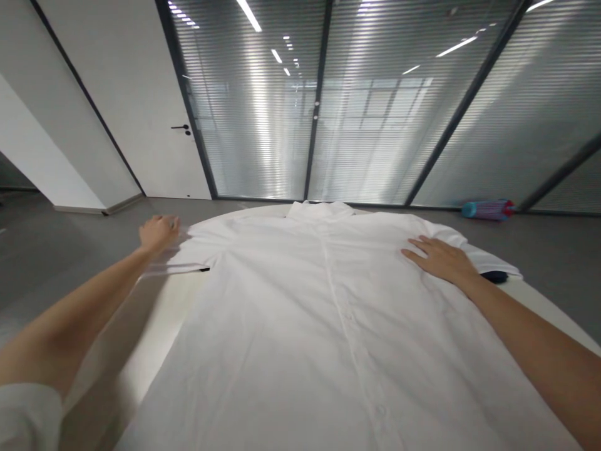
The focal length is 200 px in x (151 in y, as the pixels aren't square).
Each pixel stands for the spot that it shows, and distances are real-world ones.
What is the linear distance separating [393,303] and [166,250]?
0.48m

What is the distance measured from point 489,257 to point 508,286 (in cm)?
8.1

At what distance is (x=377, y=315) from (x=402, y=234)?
0.975 feet

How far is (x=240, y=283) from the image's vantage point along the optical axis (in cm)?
35.0

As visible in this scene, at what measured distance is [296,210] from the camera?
1.943 feet

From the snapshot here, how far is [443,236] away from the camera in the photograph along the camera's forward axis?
53.6 centimetres

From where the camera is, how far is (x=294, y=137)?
15.905 ft

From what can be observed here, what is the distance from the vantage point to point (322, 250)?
45.9 centimetres

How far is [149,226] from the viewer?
0.43m

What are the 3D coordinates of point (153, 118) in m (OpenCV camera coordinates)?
(-1.347, -1.302, 1.648)

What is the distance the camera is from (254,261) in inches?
15.85

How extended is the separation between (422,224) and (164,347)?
0.62 m

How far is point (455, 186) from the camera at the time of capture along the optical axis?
2248 mm

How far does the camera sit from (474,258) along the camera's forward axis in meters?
0.47

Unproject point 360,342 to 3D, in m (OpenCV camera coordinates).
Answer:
(0.077, 0.207, 0.279)

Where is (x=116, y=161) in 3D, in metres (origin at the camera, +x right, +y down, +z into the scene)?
(-2.009, -0.928, 1.917)
